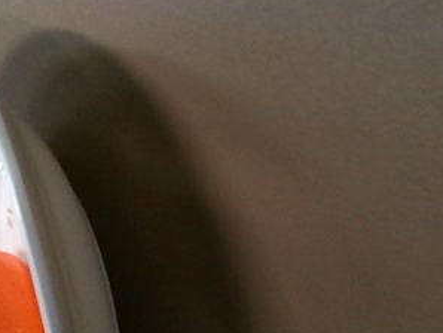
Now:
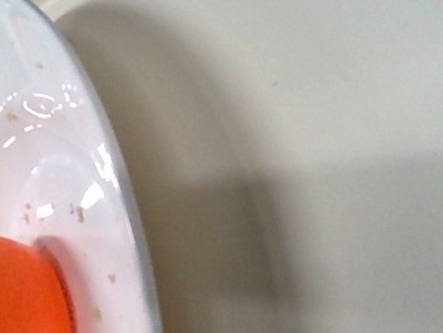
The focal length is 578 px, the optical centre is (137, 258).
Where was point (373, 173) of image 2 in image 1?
out of view
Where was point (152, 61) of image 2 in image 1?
out of view
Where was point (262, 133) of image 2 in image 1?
out of view
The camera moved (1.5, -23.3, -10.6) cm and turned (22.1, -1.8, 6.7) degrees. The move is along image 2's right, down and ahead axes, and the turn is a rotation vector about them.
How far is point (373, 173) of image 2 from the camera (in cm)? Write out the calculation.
Match in image 1: out of view, so can't triangulate
Estimated depth ≈ 10.6 cm
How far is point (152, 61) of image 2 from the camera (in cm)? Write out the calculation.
Match in image 1: out of view, so can't triangulate
Estimated depth ≈ 16.1 cm
